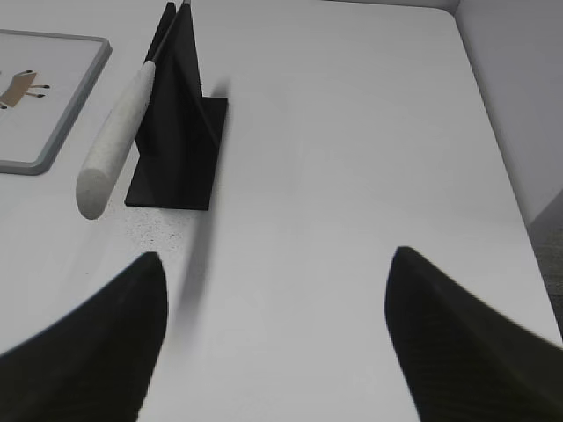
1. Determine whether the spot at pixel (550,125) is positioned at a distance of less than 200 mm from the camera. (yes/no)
No
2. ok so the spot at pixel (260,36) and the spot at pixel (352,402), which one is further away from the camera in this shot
The spot at pixel (260,36)
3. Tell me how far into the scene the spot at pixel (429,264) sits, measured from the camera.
Approx. 107 mm
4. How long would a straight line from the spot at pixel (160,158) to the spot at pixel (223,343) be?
Approx. 158 mm
